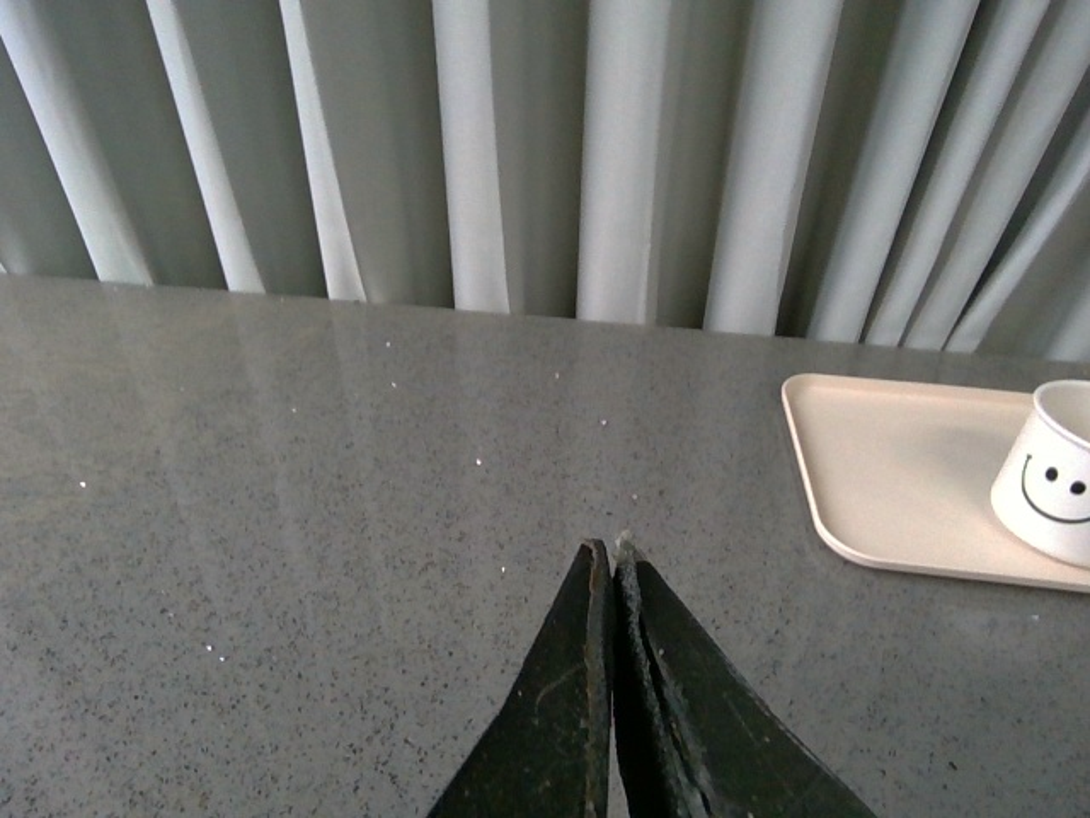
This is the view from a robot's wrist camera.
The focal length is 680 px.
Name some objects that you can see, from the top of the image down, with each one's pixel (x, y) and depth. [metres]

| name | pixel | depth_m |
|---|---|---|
| beige tray | [898, 476] | 0.490 |
| white smiley face cup | [1041, 491] | 0.410 |

